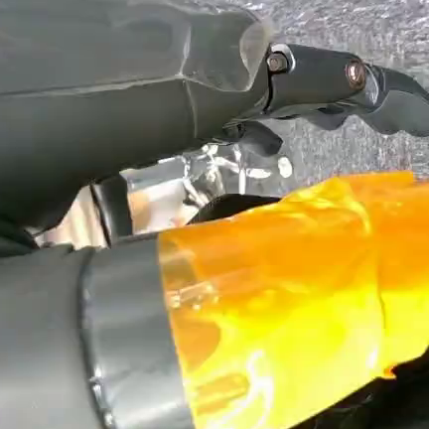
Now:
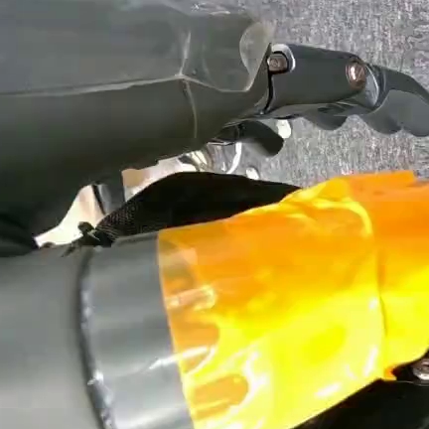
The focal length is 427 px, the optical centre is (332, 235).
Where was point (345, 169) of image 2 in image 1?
hidden
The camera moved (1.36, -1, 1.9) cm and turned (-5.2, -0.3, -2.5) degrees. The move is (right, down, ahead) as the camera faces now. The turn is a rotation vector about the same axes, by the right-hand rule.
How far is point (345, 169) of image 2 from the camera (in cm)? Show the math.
Match in image 1: hidden, so can't triangulate
Estimated depth ≈ 88.6 cm
